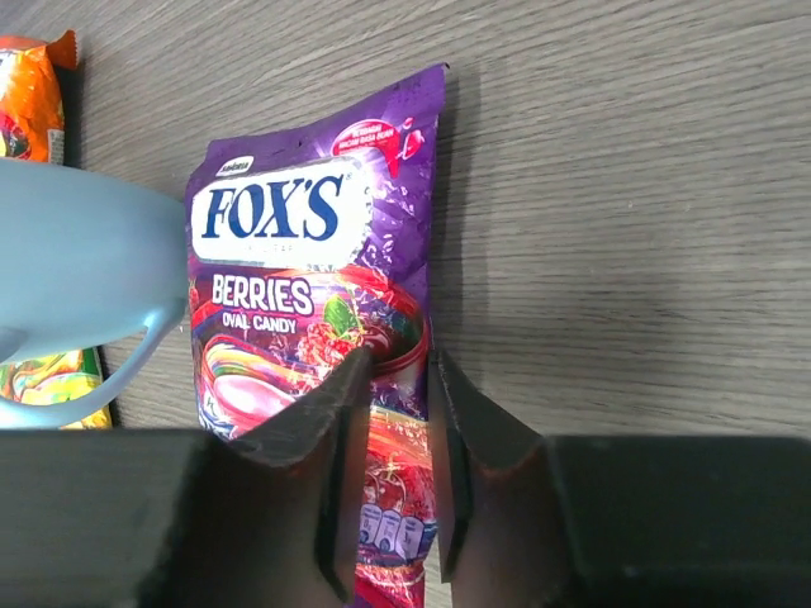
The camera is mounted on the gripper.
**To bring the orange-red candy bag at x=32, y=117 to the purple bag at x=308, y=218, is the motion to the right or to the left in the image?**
right

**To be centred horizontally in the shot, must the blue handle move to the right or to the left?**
right

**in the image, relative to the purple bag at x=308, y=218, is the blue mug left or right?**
left

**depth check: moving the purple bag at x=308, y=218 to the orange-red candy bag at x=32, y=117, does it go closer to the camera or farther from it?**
farther

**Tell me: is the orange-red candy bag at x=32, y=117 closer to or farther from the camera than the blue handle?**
farther

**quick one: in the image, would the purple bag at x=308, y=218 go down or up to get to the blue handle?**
down

